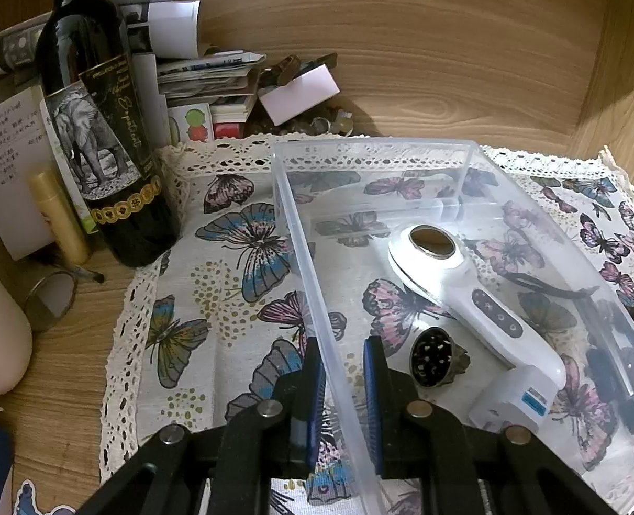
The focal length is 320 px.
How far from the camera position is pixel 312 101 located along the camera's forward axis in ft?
0.935

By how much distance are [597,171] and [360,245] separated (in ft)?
1.398

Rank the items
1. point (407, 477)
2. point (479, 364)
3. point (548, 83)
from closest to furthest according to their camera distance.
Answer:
point (407, 477) → point (479, 364) → point (548, 83)

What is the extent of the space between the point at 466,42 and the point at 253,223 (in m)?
0.341

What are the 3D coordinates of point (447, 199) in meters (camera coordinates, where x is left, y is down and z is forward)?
(-0.113, -0.051, 0.262)

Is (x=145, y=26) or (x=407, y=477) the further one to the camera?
(x=145, y=26)

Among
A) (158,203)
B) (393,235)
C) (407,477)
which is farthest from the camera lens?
(158,203)

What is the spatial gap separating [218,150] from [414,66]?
0.256 metres

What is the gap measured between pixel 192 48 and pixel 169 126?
0.071 m

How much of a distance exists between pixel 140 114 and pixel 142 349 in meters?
0.161

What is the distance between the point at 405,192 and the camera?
25.4cm

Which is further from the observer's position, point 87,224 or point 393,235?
point 87,224

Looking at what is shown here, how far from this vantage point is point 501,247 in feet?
0.807

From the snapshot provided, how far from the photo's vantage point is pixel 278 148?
20.1 cm

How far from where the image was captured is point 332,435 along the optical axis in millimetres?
146

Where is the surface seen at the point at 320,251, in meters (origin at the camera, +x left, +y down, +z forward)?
(-0.003, -0.005, 0.241)

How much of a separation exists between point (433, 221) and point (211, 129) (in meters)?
0.208

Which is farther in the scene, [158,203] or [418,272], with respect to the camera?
[158,203]

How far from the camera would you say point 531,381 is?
142 millimetres

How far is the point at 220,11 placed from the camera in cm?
26.3

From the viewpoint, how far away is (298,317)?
199 mm

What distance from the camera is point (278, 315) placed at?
0.658 ft

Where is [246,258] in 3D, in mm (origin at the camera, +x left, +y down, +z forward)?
(52, 0, 235)
